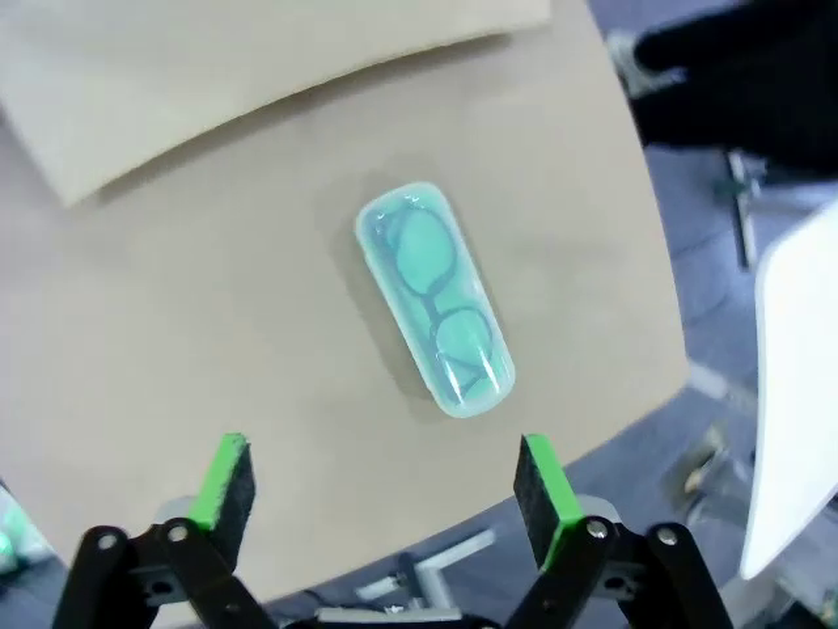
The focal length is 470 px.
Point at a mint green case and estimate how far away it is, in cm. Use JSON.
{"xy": [409, 235], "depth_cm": 29.0}
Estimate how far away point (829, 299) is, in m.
0.499
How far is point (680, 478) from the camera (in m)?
1.756
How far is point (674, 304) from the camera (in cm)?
38.7
